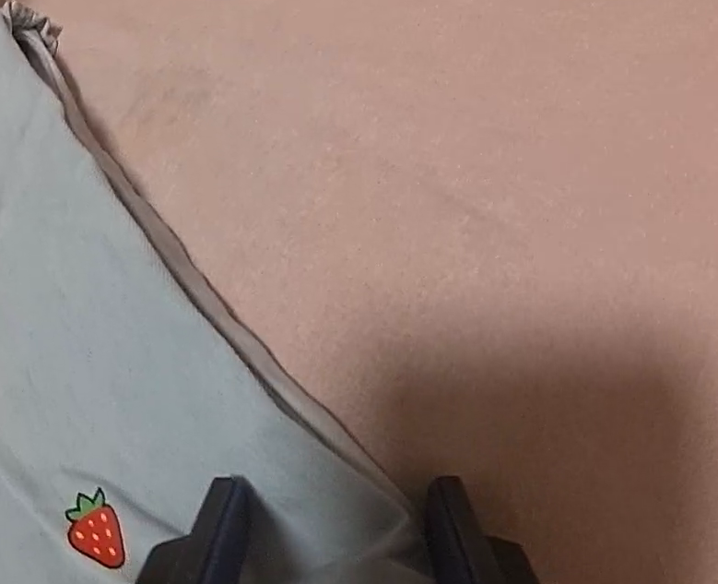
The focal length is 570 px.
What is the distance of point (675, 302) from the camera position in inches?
4.62

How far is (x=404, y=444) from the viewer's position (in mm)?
114

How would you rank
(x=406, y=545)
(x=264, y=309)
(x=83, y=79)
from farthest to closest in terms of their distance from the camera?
(x=83, y=79)
(x=264, y=309)
(x=406, y=545)

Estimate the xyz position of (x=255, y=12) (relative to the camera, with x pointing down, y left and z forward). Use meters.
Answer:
(-0.094, 0.033, 0.171)

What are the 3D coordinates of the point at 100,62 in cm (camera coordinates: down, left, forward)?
(-8.3, 9.0, 17.3)

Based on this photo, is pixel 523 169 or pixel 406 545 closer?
pixel 406 545

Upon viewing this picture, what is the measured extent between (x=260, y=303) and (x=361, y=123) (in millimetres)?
56

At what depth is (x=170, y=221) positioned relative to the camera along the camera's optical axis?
0.468ft

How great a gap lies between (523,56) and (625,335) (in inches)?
3.35

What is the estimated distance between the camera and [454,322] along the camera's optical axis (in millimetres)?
123

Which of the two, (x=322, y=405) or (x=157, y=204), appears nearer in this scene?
(x=322, y=405)

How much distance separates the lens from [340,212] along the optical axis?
0.137 meters

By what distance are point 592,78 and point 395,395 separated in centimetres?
10.5

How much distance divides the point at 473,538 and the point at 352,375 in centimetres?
4.5

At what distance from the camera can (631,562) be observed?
0.098m

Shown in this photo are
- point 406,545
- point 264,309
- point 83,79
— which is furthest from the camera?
point 83,79

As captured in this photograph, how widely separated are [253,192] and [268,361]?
4.6cm

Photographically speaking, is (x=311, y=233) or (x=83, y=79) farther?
(x=83, y=79)

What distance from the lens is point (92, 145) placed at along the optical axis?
6.05 inches

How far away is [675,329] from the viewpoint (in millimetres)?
115

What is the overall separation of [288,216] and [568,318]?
0.071m

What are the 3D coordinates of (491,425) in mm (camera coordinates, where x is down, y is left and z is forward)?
(27, -28, 113)

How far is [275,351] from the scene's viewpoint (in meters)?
0.125
